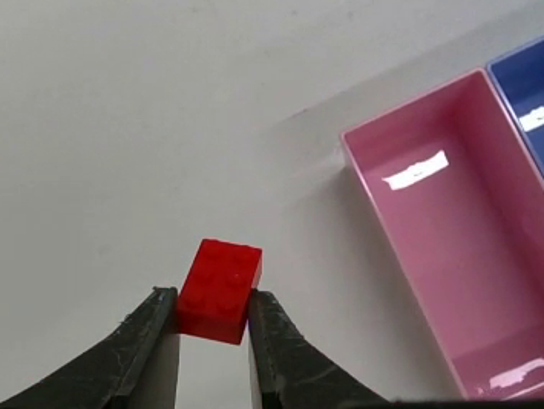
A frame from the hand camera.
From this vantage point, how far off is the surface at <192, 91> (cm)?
38.5 cm

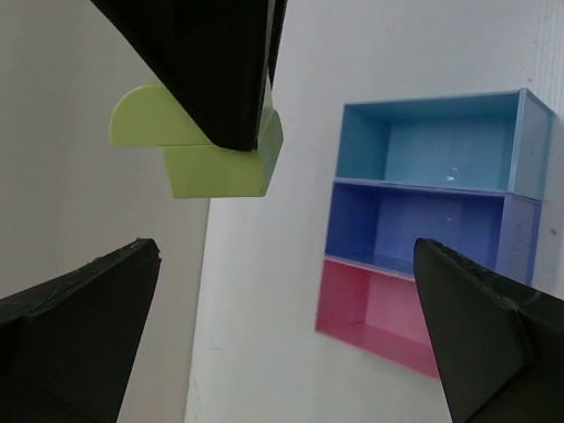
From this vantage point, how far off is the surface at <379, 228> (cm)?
45.2 cm

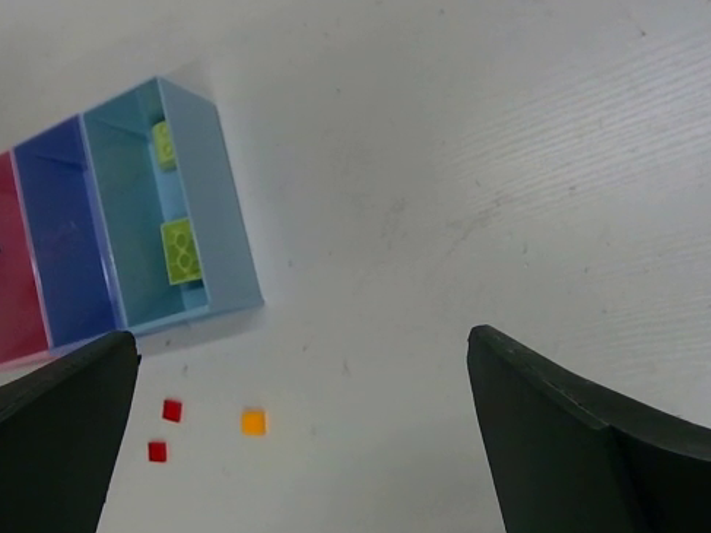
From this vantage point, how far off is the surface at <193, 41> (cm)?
46.0 cm

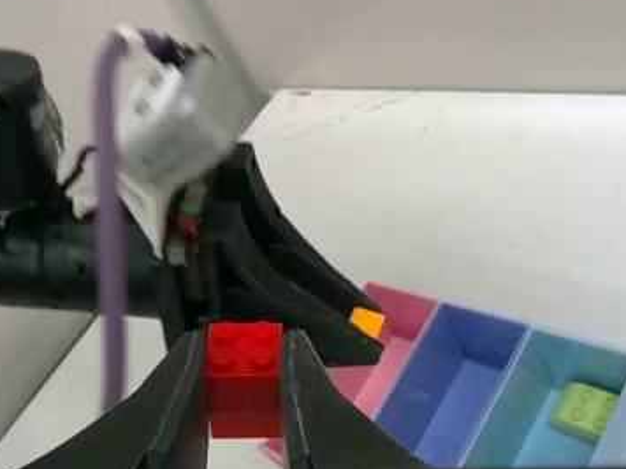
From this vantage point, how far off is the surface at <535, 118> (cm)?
73.4 cm

